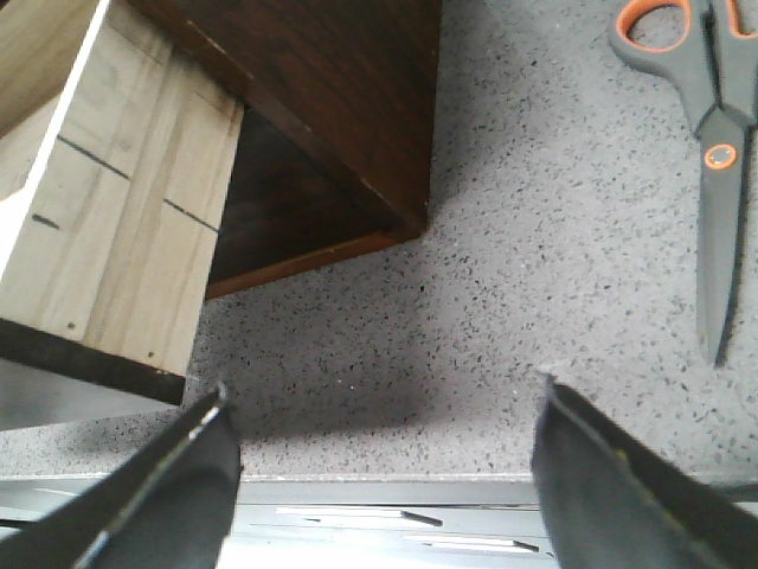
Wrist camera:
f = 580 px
1. To get the scissors closer to the gripper, should someone slide it left or right in the camera image?
left
2. Counting everything to the gripper's left as seen by the camera, is the scissors one of the things counted?
no
